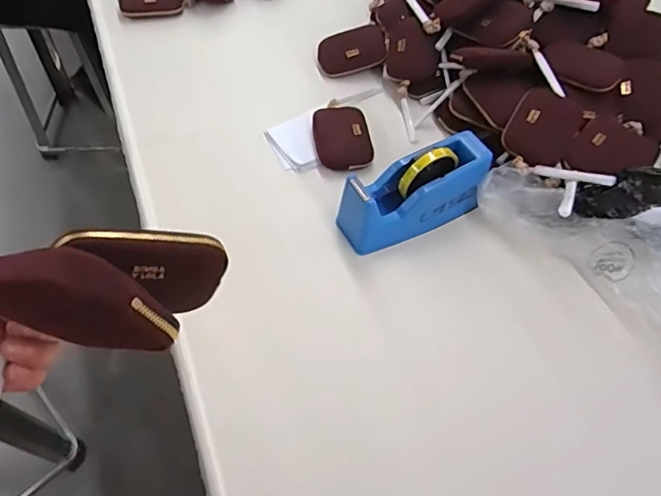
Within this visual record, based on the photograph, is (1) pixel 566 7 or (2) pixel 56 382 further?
(2) pixel 56 382

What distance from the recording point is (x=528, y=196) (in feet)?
2.149

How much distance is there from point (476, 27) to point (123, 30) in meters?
0.651

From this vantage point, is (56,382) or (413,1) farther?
(56,382)

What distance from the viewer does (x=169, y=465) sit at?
1265mm

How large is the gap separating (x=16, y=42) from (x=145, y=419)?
1.583m

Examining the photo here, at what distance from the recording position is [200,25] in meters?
0.958

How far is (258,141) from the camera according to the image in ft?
2.582

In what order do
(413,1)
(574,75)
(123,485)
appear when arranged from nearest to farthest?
(574,75) → (413,1) → (123,485)

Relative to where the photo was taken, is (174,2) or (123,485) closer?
(174,2)

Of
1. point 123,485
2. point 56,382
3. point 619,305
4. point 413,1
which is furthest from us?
point 56,382

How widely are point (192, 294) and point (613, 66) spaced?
712 mm

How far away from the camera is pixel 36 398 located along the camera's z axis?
48.36 inches

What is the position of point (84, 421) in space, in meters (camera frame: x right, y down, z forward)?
(-0.663, 0.467, 1.329)

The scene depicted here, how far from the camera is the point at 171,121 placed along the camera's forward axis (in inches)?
31.93

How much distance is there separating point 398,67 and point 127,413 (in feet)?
3.708

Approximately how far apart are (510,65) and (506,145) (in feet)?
0.510

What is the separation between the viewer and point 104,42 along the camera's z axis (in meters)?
0.933

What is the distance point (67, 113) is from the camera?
202.2 centimetres

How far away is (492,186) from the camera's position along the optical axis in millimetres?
661

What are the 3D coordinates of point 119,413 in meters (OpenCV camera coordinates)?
(-0.573, 0.452, 1.343)

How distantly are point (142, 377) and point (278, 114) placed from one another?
0.932 m

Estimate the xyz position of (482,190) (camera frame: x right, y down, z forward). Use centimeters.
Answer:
(20.4, -7.7, 66.2)
